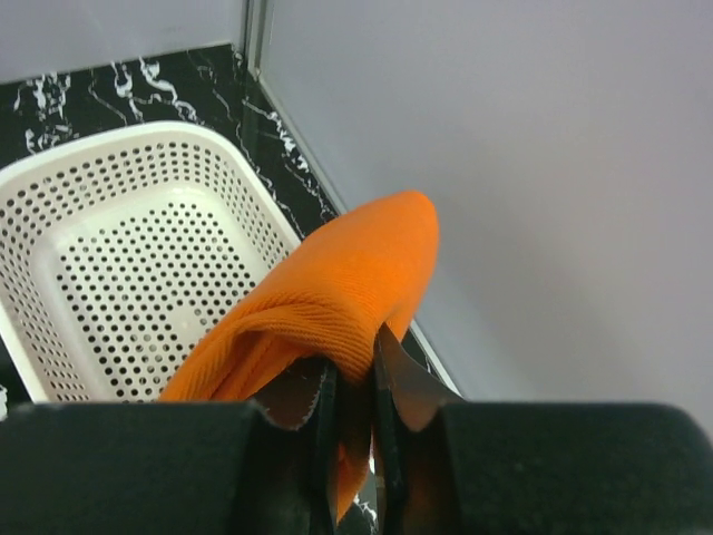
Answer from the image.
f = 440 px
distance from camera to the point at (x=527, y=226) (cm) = 37
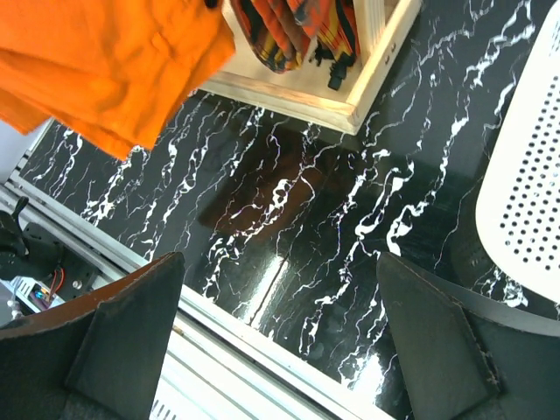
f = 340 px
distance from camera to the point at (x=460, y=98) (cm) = 45
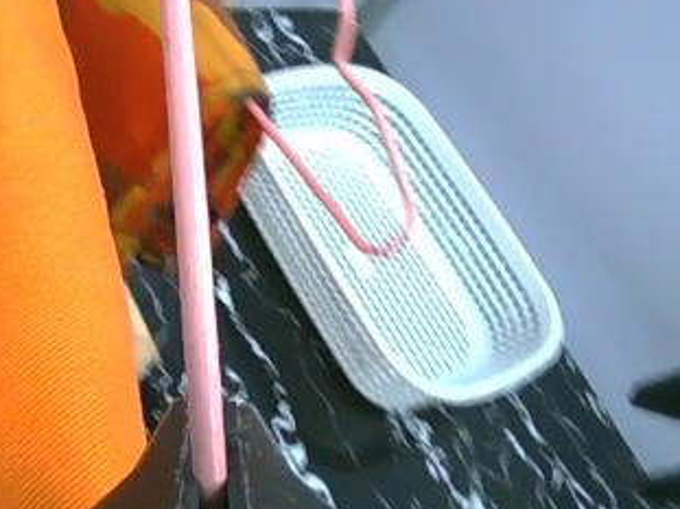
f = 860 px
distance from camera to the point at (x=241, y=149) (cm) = 40
